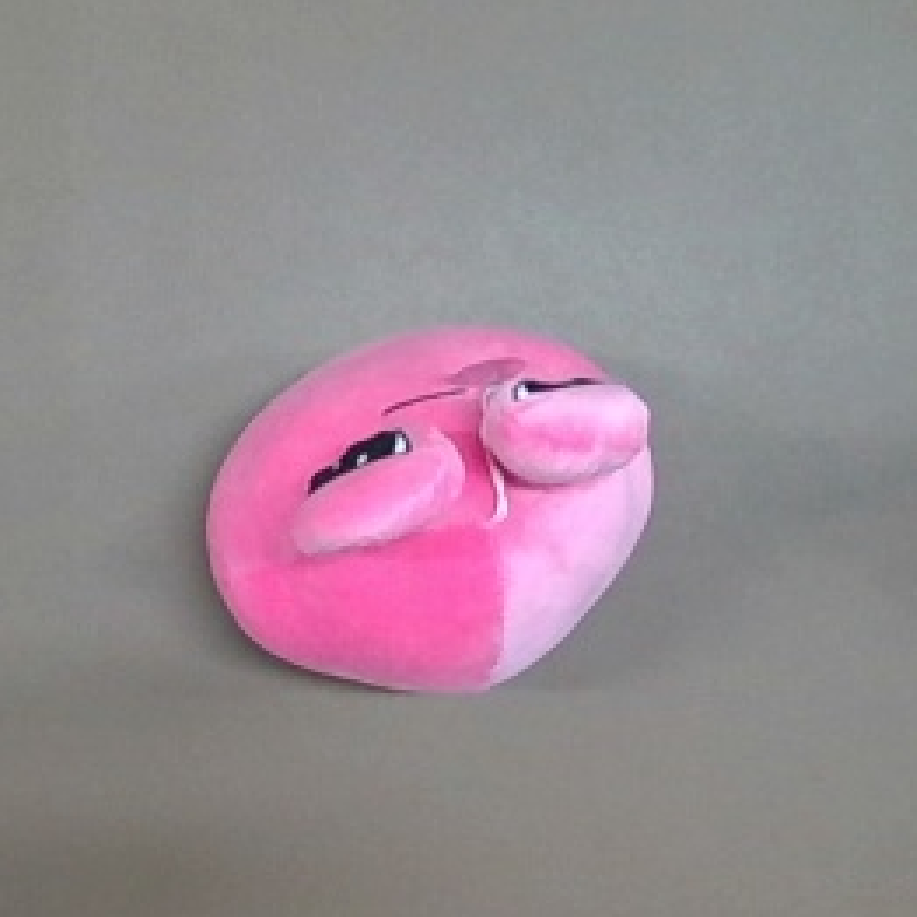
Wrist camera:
[request] Measure the width of the pink toy at (425,512) from the image. Tell me briefly.
[reply] 7.1 inches
